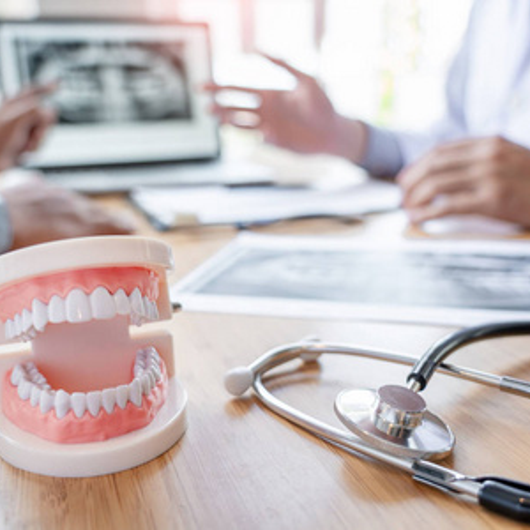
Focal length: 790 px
Would pixel column 514, row 216 be more than 300mm from the camera in this shot?
Yes

Between the dental teeth model at pixel column 80, row 355 and the laptop at pixel column 122, row 101, what's the distance in mm? Reply in plain English.
Roughly 556mm in a straight line.

What's nearer the camera in this picture, the laptop or the dental teeth model? Reply in plain English.
The dental teeth model, by the look of it.

Estimate the distance that separates pixel column 55, row 410 and pixel column 514, row 216. Measure in mm. Reply in plain English.
They're about 381mm apart.

Measure how far pixel column 94, row 405 and pixel column 350, row 421 are from each other. Measure in mm. Reply in plain English.
They're about 111mm apart.

